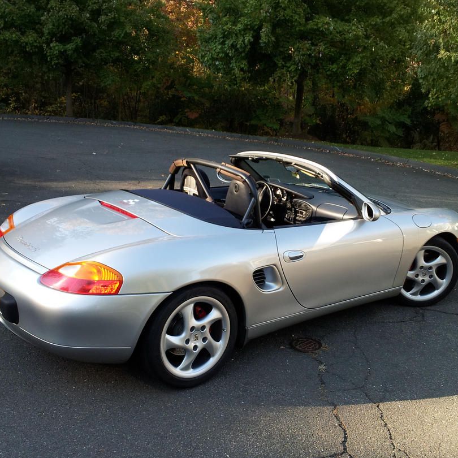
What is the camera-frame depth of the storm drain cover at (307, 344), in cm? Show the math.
Edge pixels: (289, 345), (322, 345)
True span across the view ≈ 24.7 cm
Span in the image = 322 - 289 = 33 px
Focal length ≈ 550 px
Distance from the camera = focal length * true span / span in the image = 550 * 24.7 / 33 = 411.7 cm
